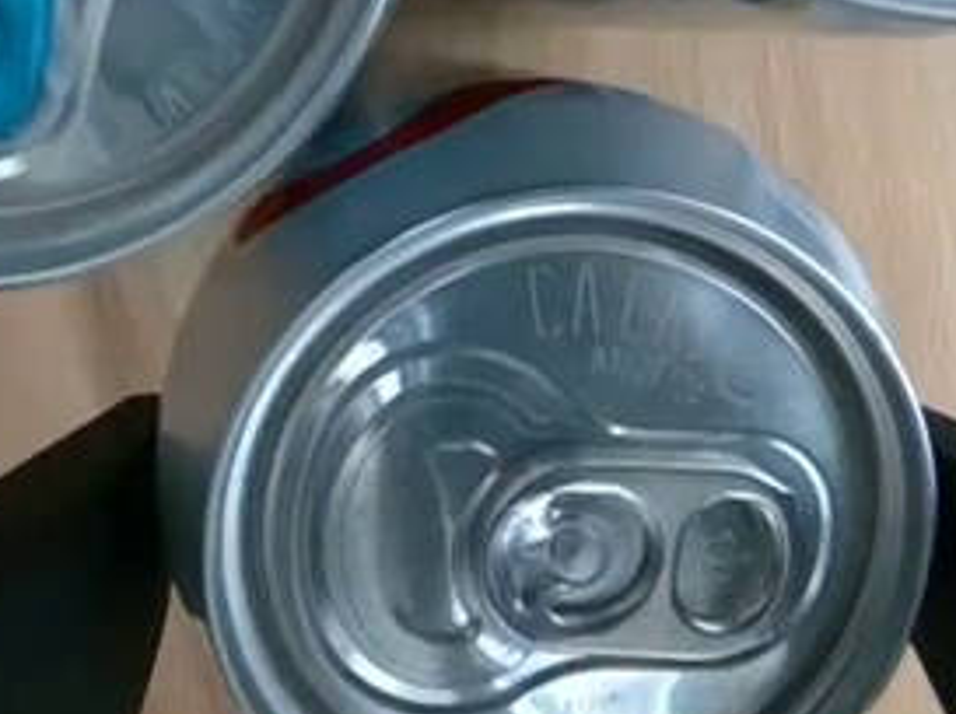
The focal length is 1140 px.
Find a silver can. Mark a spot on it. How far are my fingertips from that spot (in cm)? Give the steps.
Where the fingertips would meet: pixel (557, 441), depth ~ 10.9 cm
Silver can: pixel (551, 488), depth ~ 8.4 cm
Ahead = object depth - fingertip depth = 8.4 - 10.9 = -2.5 cm
Right of the fingertips ~ -0.3 cm
Down from the fingertips ~ -0.1 cm
Straight-line distance = sqrt(ahead**2 + right**2 + down**2) = sqrt((-2.5)**2 + (-0.3)**2 + (-0.1)**2) = 2.5 cm
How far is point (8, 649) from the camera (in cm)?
6.9
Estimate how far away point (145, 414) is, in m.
0.098
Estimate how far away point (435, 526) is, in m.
0.084
